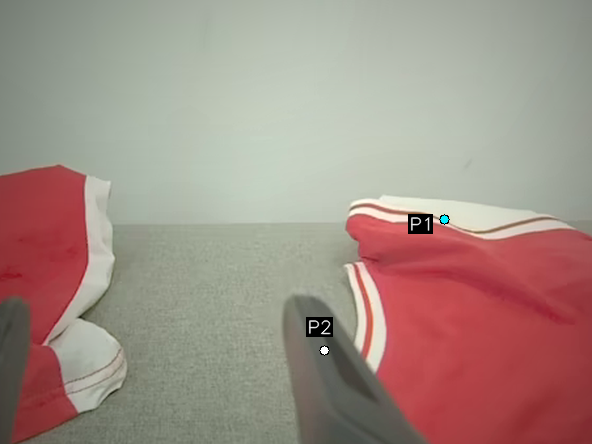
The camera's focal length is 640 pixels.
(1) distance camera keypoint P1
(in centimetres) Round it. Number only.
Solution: 43
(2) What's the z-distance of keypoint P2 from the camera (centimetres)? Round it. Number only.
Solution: 10
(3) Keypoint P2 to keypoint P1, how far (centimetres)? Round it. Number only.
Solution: 35
